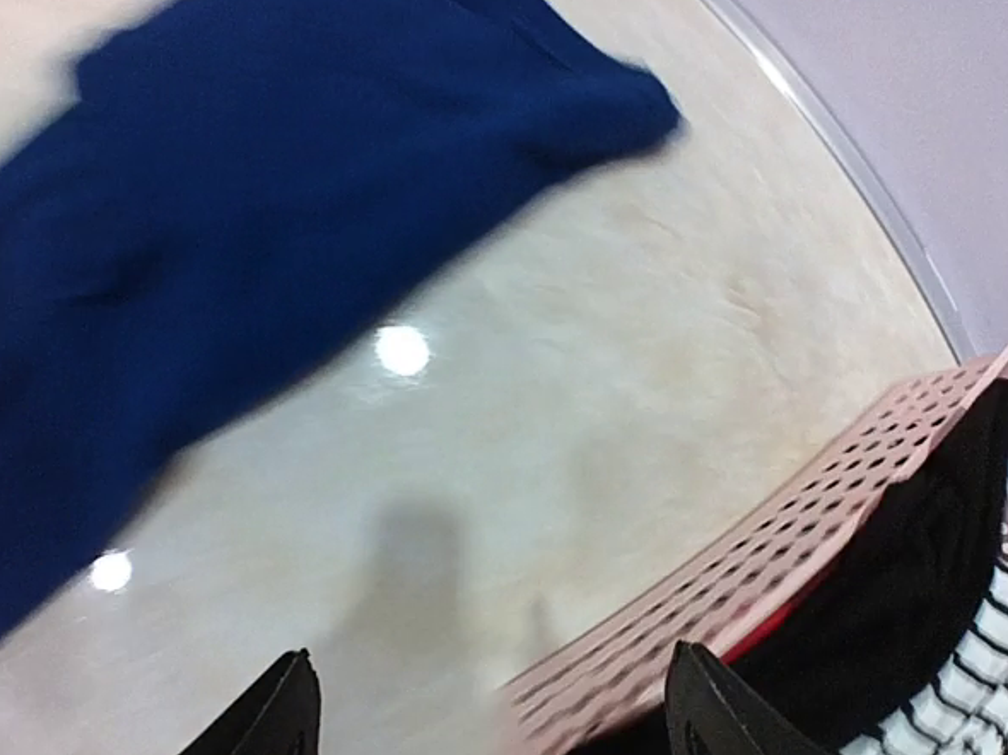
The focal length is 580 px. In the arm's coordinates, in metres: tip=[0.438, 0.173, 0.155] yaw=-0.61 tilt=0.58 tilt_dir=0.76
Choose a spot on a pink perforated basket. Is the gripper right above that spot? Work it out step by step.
Pink perforated basket: pixel (603, 678)
Where the gripper would land: (446, 553)
Offset right in the image ≈ 0.055 m
Offset up in the image ≈ -0.045 m
Image right, in the arm's axes = (cos(yaw), sin(yaw)) = (cos(-0.61), sin(-0.61)) = (0.820, -0.573)
Image up, in the arm's axes = (-sin(yaw), cos(yaw)) = (0.573, 0.820)
Move = offset right · image right + offset up · image up = 0.055 · (0.820, -0.573) + (-0.045) · (0.573, 0.820) = (0.019, -0.068) m
Goal = tip + move = (0.438, 0.173) + (0.019, -0.068) = (0.457, 0.105) m
Distance to move = √(0.019² + (-0.068)²) = 0.071 m
Lined up (within 0.02 m)? 0.071 ≥ 0.02, so no
